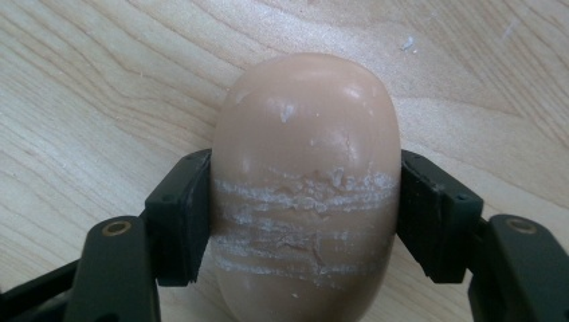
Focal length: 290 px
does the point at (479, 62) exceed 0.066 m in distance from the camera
yep
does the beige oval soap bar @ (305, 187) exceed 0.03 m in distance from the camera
yep
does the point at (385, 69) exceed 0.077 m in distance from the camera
yep
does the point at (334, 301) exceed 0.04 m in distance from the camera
yep
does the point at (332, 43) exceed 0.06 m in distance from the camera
yep
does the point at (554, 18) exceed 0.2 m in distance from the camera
nope
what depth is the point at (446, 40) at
0.101 m
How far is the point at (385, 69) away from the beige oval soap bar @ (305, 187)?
0.057 m
